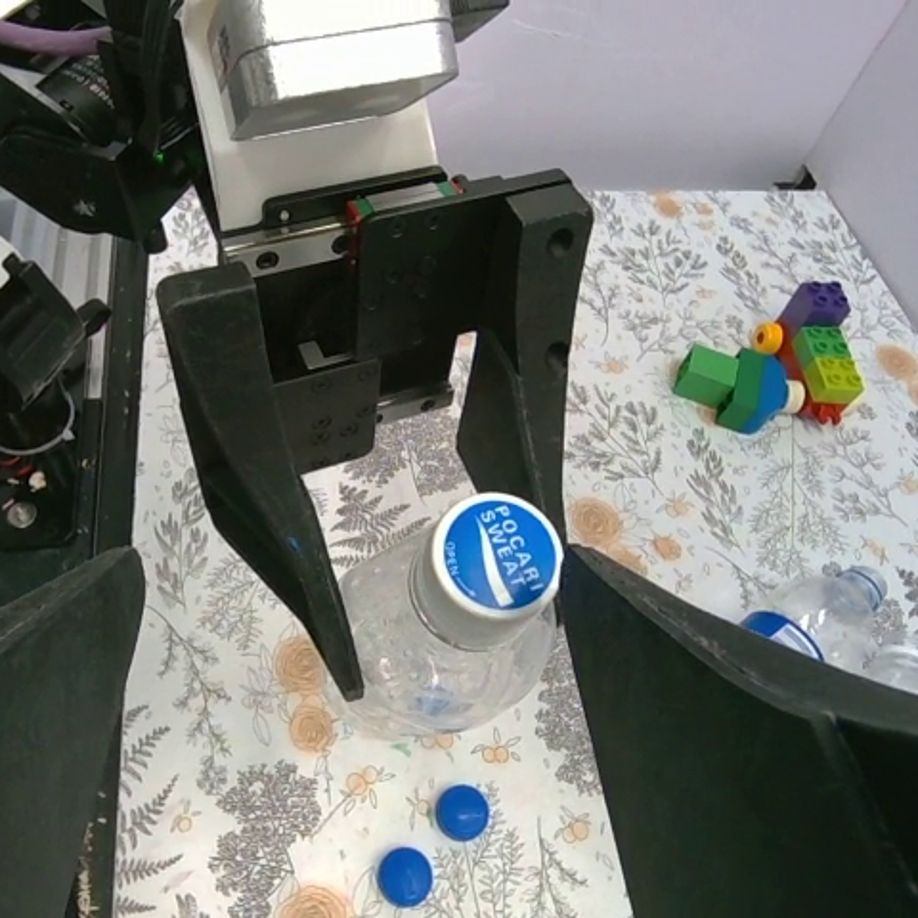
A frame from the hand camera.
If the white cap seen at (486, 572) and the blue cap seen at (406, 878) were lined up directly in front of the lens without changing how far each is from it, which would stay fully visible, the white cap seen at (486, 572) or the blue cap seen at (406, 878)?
the white cap
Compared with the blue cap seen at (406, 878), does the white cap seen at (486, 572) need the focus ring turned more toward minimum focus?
yes
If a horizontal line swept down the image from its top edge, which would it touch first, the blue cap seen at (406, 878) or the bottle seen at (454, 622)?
the bottle
